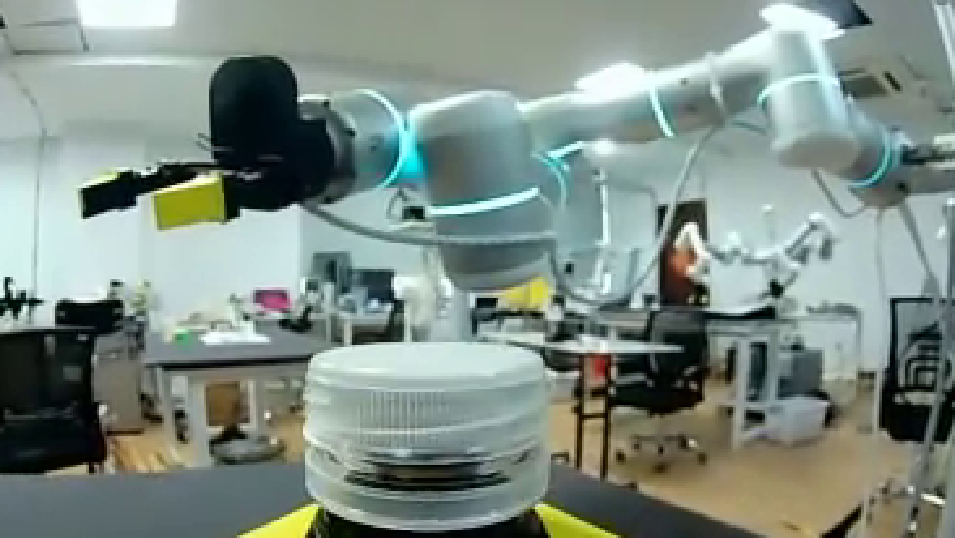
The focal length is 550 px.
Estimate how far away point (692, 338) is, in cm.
337.9
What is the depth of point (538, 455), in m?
0.094
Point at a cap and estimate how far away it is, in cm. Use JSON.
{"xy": [424, 429], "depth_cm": 8.6}
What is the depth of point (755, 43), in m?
0.549
